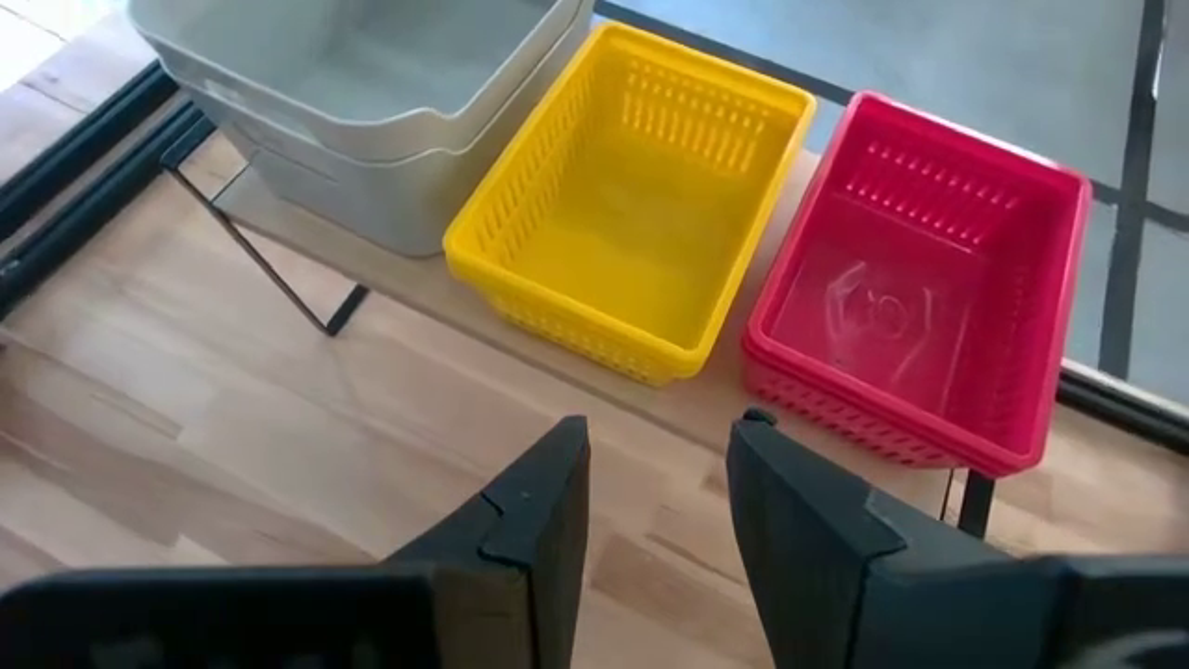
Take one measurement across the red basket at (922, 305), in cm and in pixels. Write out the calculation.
Physical size ≈ 11.8 cm
Opposite edges: (785, 238), (1064, 345)
Size in the image = √((1064 - 785)² + (345 - 238)²) = 299 px
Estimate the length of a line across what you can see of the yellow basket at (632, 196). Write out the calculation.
Physical size ≈ 11.6 cm
Opposite edges: (510, 144), (755, 250)
Size in the image = √((755 - 510)² + (250 - 144)²) = 267 px
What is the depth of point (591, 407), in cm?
44.9
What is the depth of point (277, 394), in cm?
44.1
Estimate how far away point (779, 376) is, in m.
0.250
